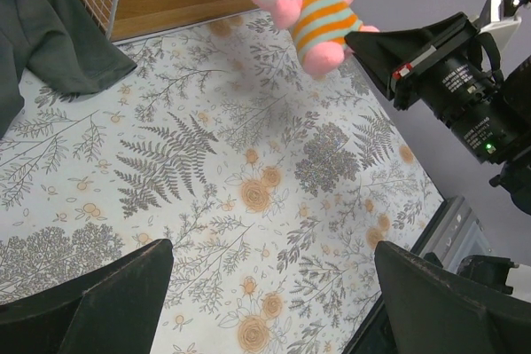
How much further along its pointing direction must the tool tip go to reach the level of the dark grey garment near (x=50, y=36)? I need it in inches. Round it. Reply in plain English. Close to 11 in.
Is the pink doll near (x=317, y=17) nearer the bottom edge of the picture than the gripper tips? No.
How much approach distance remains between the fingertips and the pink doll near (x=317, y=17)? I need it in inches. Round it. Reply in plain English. I'd say 13 in.
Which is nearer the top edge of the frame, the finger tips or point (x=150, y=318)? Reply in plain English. The finger tips are closer to the top edge than point (x=150, y=318).
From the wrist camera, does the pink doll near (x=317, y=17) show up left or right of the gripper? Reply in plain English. Pretty sure it's right.
